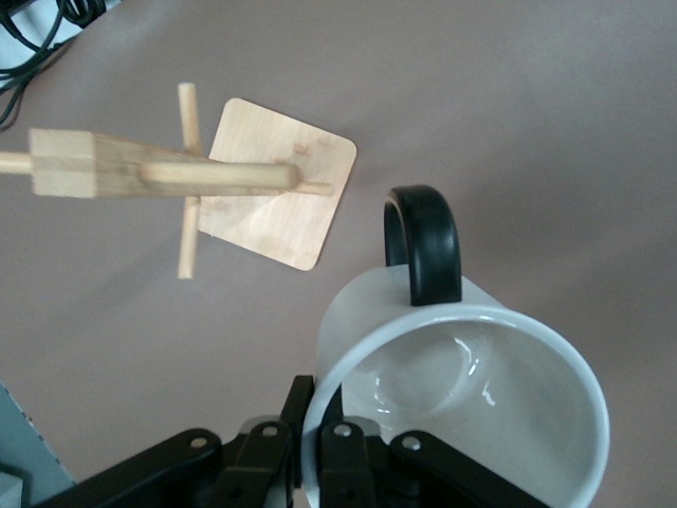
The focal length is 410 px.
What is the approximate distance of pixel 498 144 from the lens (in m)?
0.464

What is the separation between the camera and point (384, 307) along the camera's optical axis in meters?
0.138

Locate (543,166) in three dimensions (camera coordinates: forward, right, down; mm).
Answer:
(464, 229, -104)

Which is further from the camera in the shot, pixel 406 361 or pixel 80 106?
pixel 80 106

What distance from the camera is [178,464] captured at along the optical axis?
101mm

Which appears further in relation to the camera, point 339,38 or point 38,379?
point 38,379

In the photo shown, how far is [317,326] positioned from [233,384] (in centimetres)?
13.9

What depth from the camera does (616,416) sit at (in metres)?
0.501

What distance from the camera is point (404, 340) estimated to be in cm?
19.8

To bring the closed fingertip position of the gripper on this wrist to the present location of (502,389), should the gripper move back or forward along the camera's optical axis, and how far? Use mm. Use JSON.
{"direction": "forward", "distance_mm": 19}

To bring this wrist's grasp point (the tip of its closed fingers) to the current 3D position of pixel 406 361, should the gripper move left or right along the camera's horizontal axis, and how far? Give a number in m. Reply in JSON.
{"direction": "right", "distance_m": 0.042}

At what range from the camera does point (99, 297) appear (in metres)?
0.529

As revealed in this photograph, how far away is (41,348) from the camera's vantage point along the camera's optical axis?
54.6cm

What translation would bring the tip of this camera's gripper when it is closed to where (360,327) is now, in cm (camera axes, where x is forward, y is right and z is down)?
(-3.2, 1.6, -4.0)

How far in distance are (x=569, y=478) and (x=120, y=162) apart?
20.9 centimetres

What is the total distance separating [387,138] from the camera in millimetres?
472

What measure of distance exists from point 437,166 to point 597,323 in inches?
10.54

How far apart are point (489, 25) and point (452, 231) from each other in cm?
42.5

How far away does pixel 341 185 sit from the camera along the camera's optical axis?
47.5cm

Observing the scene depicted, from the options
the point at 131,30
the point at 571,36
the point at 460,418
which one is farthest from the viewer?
the point at 131,30

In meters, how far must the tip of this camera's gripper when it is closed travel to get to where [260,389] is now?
0.393

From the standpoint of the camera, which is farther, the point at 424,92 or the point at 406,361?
the point at 424,92

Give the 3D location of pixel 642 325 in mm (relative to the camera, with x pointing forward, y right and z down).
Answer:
(482, 357, 80)

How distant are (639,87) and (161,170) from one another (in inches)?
19.93

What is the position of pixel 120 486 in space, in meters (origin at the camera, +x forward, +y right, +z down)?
(0.092, -0.050, 0.052)

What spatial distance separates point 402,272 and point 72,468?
25.02 inches

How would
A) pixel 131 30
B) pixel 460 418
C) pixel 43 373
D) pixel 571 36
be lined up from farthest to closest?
pixel 43 373 → pixel 131 30 → pixel 571 36 → pixel 460 418
